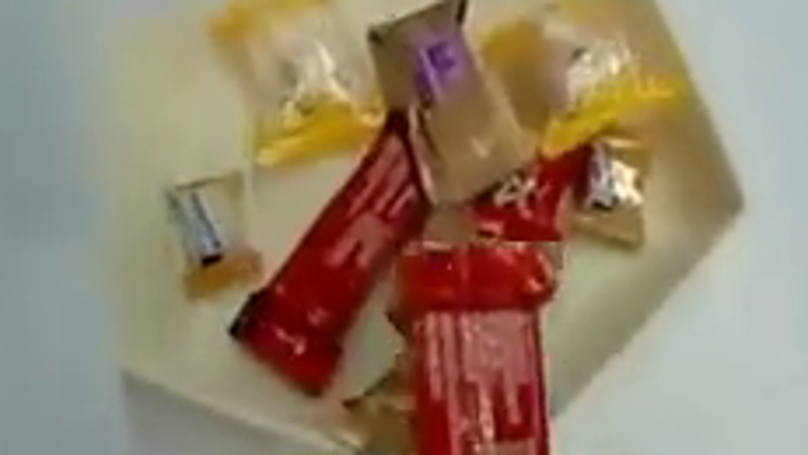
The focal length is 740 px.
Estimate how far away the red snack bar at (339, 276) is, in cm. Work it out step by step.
Actual size ≈ 7.7 cm
Endpoints: (268, 367), (418, 177)
Apparent size = √((418 - 268)² + (367 - 177)²) = 242 px
Distance from the camera = focal length × actual size / apparent size = 740 × 7.7 / 242 = 23.5 cm
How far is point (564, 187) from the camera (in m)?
0.235
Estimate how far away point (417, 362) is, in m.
0.141
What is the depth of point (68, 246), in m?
0.244
